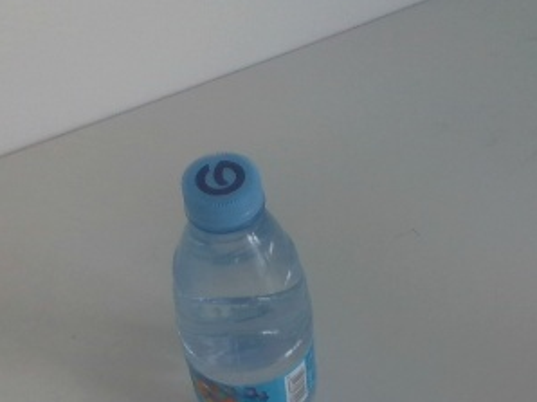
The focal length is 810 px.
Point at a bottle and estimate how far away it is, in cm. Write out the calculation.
Position in the image: (245, 305)
Edge pixels: (175, 299), (305, 280)
Size in the image = sqrt((305 - 175)^2 + (299 - 280)^2) = 131 px
Physical size ≈ 6.2 cm
Depth = focal length * physical size / size in the image = 810 * 6.2 / 131 = 38.3 cm
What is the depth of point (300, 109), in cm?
61.6
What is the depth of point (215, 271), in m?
0.347
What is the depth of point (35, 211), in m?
0.559
